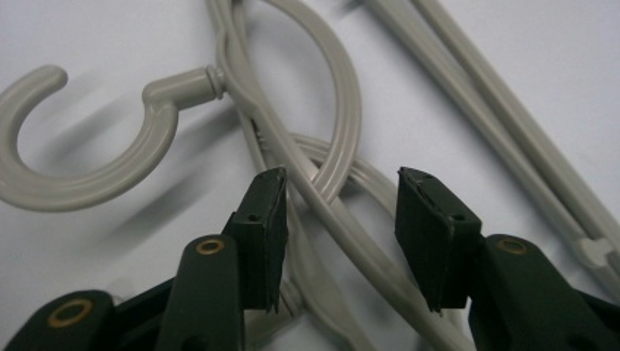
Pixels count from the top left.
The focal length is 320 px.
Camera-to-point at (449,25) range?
153 mm
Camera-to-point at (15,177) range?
103 mm
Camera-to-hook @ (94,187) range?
104 mm
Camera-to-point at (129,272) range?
119 mm
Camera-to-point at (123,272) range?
119 mm
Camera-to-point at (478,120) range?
136 mm
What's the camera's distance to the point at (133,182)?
107 mm
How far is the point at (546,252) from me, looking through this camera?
123 mm
